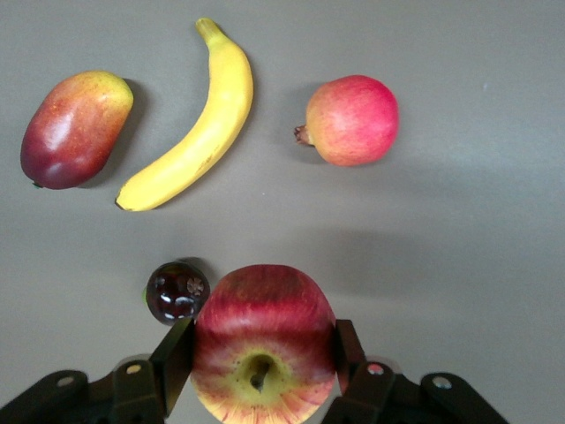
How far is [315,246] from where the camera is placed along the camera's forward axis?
0.35 meters

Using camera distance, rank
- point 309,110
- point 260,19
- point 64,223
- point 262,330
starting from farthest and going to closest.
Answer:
point 64,223 → point 260,19 → point 309,110 → point 262,330

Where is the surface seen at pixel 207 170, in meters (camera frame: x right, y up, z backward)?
(-0.077, 0.045, -0.341)

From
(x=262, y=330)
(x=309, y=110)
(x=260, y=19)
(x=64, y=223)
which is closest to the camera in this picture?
(x=262, y=330)

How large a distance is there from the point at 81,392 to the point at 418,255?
1.041 ft

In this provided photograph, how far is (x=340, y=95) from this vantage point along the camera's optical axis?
26.0 cm

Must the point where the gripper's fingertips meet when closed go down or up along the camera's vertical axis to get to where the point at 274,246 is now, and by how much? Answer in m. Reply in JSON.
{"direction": "up", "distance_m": 0.031}

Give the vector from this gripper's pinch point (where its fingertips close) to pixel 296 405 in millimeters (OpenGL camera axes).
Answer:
(15, -17, 23)

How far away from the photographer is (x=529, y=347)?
366 mm

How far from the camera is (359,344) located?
0.439 feet

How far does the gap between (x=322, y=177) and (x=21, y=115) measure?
0.30m

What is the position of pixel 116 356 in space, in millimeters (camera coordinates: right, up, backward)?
(-190, -158, -381)

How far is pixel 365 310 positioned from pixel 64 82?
1.160 feet

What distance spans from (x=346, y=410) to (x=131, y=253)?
325 mm

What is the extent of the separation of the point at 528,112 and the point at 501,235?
121 millimetres

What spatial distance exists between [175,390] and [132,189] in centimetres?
22.3

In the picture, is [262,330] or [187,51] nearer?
[262,330]

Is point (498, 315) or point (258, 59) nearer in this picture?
point (258, 59)

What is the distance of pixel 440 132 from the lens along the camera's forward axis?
0.33 meters

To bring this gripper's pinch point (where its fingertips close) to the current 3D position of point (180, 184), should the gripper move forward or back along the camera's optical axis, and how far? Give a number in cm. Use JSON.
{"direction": "forward", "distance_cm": 14.5}

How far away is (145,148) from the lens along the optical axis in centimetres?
33.9

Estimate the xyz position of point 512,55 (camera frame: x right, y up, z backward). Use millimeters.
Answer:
(210, 148, -314)

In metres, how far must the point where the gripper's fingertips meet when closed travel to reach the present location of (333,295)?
0.21

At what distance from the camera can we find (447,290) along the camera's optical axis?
357 mm

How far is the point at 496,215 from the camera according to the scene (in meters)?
0.34

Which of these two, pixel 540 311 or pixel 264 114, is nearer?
pixel 264 114

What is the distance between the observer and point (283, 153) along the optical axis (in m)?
0.34
